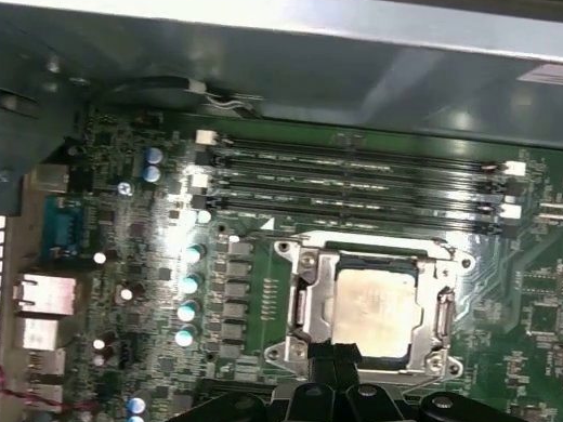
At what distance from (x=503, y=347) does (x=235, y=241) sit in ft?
0.500

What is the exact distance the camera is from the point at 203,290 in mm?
225

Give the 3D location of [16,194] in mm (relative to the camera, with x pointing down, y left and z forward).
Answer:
(-7, 115, 192)

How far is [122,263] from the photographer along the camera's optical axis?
226 mm

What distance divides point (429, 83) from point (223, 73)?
7.3cm

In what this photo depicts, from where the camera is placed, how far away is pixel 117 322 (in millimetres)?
228

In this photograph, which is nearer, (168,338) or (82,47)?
(82,47)

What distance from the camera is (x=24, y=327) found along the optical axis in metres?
0.199

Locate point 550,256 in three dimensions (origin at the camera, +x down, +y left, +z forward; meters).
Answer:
(0.024, -0.143, 0.218)

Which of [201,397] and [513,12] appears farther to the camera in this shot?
[201,397]

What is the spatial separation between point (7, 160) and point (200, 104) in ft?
0.279

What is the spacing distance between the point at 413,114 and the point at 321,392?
11.6 cm

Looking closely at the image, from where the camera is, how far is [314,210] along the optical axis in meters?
0.220

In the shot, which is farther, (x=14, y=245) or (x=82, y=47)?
(x=14, y=245)

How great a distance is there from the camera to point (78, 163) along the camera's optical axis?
0.728 ft

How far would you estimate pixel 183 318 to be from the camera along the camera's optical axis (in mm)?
218

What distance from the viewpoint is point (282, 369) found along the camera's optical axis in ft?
0.740

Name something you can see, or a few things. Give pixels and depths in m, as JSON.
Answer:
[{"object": "cpu", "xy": [372, 310], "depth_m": 0.215}, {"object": "motherboard socket", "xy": [304, 305], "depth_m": 0.218}]
